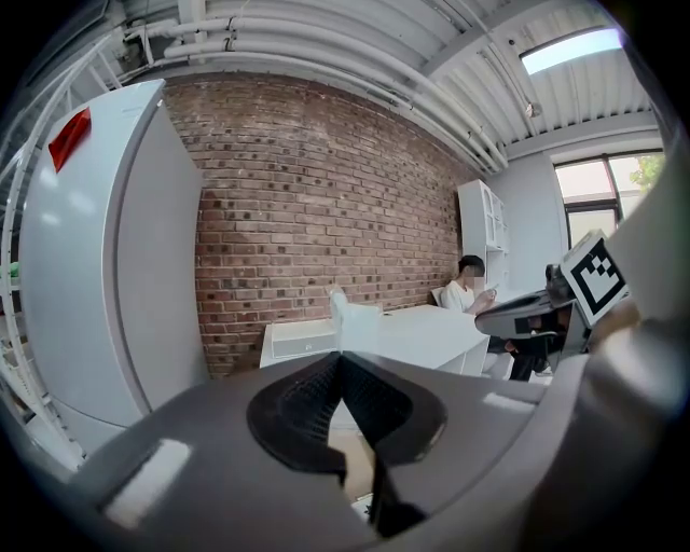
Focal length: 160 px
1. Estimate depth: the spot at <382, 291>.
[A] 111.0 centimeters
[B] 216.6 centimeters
[A] 111.0 centimeters
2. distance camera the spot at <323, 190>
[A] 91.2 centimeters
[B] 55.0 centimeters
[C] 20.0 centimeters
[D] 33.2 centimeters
[A] 91.2 centimeters
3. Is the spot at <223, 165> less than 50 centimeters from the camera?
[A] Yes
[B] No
[B] No
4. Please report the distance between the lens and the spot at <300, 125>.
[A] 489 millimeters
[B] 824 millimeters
[B] 824 millimeters
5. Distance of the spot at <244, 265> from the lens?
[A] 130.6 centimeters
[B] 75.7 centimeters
[B] 75.7 centimeters
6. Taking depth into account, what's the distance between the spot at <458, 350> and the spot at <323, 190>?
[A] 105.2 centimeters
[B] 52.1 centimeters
[A] 105.2 centimeters
